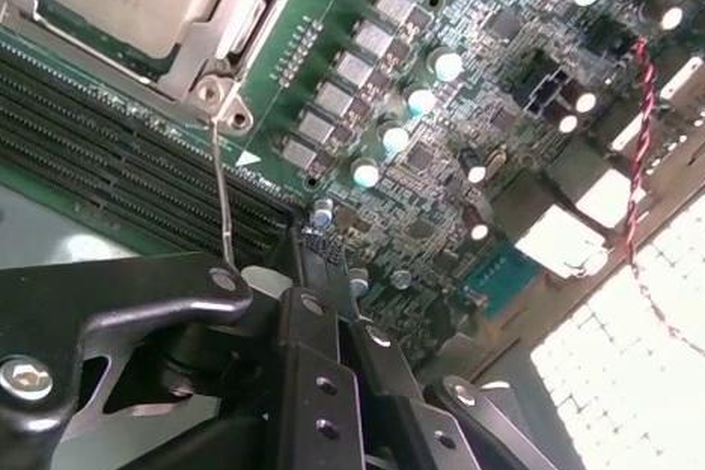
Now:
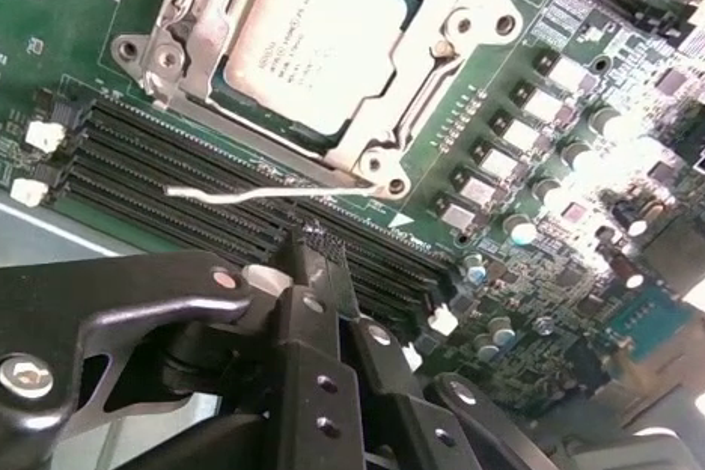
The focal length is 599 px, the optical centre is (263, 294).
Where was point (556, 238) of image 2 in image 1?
[405, 186]
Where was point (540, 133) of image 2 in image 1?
[374, 69]
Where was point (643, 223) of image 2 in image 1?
[482, 170]
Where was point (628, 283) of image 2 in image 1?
[474, 235]
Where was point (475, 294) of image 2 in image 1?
[328, 242]
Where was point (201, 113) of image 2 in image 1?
[33, 31]
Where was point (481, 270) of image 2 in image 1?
[327, 214]
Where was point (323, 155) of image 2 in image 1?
[155, 82]
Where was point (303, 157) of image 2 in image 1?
[139, 83]
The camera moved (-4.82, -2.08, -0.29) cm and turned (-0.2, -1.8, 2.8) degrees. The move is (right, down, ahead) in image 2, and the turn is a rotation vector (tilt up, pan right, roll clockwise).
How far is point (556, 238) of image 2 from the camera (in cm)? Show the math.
Match in image 1: (405, 186)
Lens distortion: small
Corrected for the turn = (405, 186) rotated by (0.2, 1.8, -2.8) degrees = (420, 176)
Parallax in x = 420 − 556 = -136 px
Pixels from centre = 420 − 263 = 157 px
Depth = (focal length × move right − pixels from centre × move ahead) / parallax = (599 × (-4.82) − 157 × (-0.29)) / (-136) = (-2887.18 − (-45.53)) / (-136) = -2841.65 / (-136) = 20.9 cm
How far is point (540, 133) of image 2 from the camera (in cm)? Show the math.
Match in image 1: (374, 69)
Lens distortion: small
Corrected for the turn = (374, 69) rotated by (0.2, 1.8, -2.8) degrees = (382, 60)
Parallax in x = 382 − 540 = -158 px
Pixels from centre = 382 − 263 = 119 px
Depth = (focal length × move right − pixels from centre × move ahead) / parallax = (599 × (-4.82) − 119 × (-0.29)) / (-158) = (-2887.18 − (-34.51)) / (-158) = -2852.67 / (-158) = 18.1 cm
